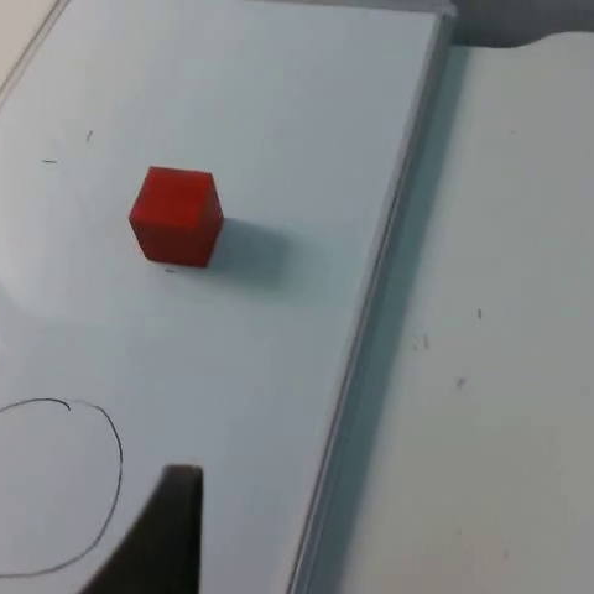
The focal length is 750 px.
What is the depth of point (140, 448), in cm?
48.7
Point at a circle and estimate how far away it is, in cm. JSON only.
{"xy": [24, 486], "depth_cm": 48.9}
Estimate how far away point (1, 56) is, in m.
0.739
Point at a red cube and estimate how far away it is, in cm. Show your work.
Position in the image: (176, 217)
Edges: (171, 264), (181, 170)
Size in pixels = sqrt((181 - 171)**2 + (264 - 170)**2) = 95 px
Physical size ~ 7.0 cm
Distance = focal length * physical size / size in pixels = 750 * 7.0 / 95 = 55.3 cm
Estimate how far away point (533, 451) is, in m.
0.446
